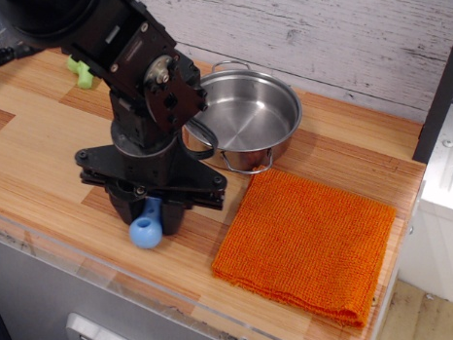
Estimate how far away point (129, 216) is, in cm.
42.0
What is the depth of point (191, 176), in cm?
38.2
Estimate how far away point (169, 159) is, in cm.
37.8
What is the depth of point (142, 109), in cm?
31.4
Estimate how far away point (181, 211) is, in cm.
39.6
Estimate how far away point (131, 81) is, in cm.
27.4
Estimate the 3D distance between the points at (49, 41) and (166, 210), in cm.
20.1
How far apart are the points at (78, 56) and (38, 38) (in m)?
0.03
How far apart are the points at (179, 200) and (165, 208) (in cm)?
1.3
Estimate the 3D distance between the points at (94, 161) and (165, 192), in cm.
5.2
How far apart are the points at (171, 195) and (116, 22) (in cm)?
16.5
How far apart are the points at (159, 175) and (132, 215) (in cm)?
6.9
